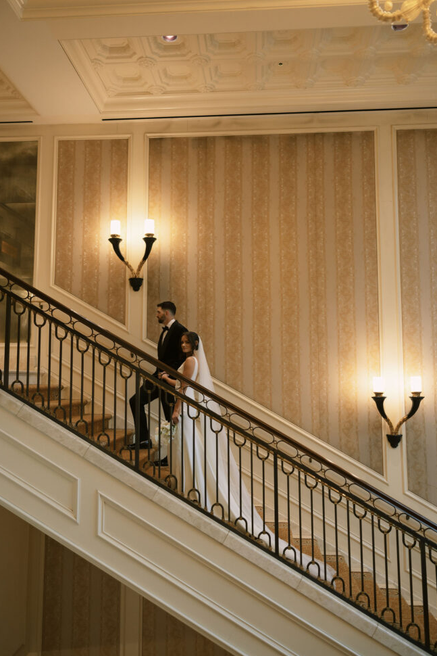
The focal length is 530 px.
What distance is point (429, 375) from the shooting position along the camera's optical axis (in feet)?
17.7

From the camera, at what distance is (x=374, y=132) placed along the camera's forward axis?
18.7ft

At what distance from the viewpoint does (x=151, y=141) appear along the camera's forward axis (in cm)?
597

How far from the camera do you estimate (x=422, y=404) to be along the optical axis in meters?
5.39

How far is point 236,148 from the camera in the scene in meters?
5.87

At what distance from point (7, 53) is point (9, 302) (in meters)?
2.45

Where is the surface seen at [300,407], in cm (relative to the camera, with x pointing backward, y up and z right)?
(-551, -83, 85)

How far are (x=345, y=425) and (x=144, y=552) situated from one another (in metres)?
2.58

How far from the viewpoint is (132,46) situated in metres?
4.87

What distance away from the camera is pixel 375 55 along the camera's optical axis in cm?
490

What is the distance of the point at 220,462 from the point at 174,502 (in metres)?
0.60

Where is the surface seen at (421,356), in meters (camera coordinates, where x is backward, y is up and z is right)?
(-5.44, -0.30, 2.09)

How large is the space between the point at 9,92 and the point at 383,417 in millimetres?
5122

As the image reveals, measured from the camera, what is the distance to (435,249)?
5.52 metres

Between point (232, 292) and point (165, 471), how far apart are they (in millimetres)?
2112

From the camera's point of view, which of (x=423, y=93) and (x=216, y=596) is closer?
(x=216, y=596)

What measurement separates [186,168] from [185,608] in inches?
170

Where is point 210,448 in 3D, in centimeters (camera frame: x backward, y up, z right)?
(-421, -95, -6)

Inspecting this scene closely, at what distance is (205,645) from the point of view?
5.65 m

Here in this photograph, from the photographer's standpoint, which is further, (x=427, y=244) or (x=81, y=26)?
(x=427, y=244)

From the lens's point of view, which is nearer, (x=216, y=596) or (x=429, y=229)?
(x=216, y=596)
